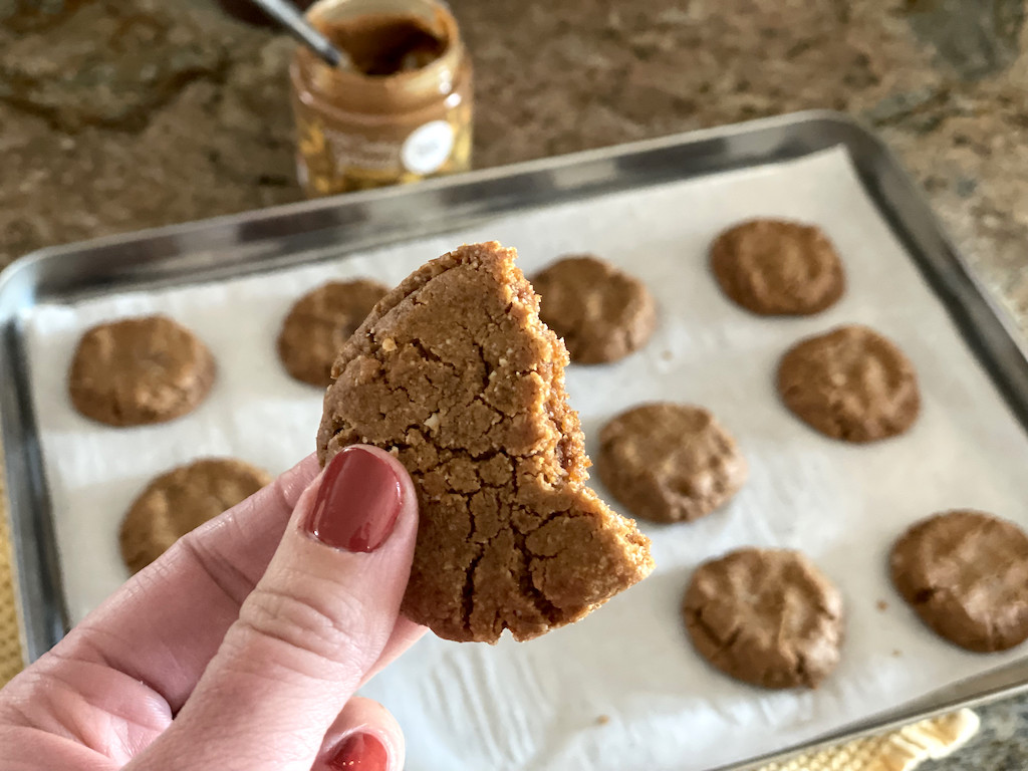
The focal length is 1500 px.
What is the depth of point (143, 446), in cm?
60.3
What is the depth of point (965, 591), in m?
0.57
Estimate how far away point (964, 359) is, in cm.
64.3
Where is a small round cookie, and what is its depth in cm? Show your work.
Location: (766, 617)
Edge pixels: (688, 587), (838, 647)
Apparent size = √((838 − 688)² + (647 − 587)²) = 162 px
Actual size ≈ 6.0 cm
Depth = focal length × actual size ÷ apparent size = 1500 × 6.0 ÷ 162 = 55.6 cm
